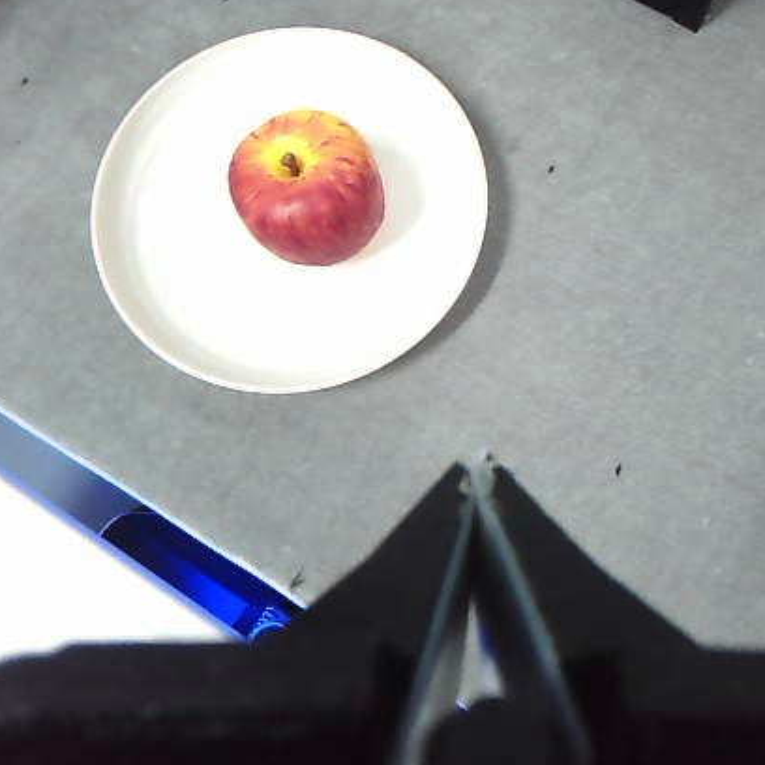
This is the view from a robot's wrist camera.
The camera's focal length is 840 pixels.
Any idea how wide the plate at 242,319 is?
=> 20.1 cm.
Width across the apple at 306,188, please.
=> 6.7 cm.
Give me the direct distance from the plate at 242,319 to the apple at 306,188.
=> 8.8 cm.
